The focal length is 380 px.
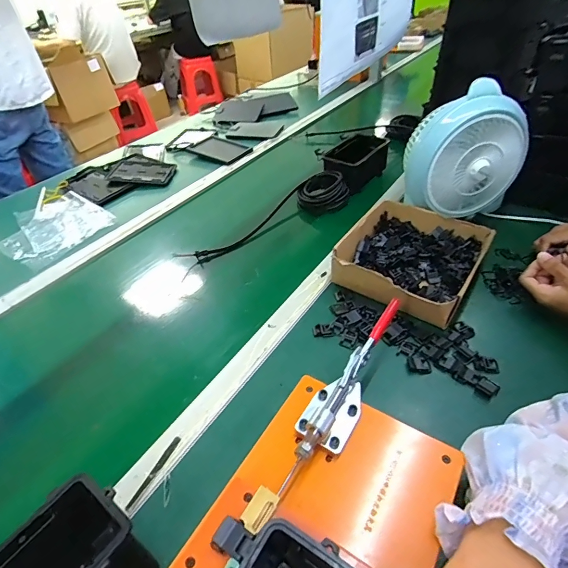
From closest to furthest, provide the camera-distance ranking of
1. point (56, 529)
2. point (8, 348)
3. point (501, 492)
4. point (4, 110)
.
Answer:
point (501, 492)
point (56, 529)
point (4, 110)
point (8, 348)

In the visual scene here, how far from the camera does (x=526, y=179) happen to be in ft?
2.62

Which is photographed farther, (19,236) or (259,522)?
(19,236)

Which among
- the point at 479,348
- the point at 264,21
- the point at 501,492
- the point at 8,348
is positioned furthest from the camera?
the point at 8,348

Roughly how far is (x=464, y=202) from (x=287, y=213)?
377mm

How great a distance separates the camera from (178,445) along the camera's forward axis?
46.2 centimetres

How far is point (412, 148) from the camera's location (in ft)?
2.31

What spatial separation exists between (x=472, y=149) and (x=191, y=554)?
701 mm

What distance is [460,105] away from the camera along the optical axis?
641mm

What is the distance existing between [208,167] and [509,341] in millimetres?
834

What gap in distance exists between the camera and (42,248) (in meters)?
0.79

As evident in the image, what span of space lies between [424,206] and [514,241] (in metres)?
0.18

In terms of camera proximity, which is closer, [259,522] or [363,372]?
[259,522]

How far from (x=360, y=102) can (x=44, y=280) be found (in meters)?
1.35

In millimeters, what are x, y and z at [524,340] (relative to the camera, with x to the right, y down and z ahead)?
(350, 82, 556)

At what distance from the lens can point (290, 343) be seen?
22.69 inches

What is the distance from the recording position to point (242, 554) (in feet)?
0.92

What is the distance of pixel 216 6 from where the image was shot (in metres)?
0.80

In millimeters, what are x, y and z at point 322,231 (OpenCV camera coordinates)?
(96, -131, 942)

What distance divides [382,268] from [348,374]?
1.025ft

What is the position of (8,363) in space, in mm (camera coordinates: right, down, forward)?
(-1073, 309, 1485)

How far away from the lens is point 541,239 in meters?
0.64

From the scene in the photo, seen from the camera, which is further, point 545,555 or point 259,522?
point 259,522
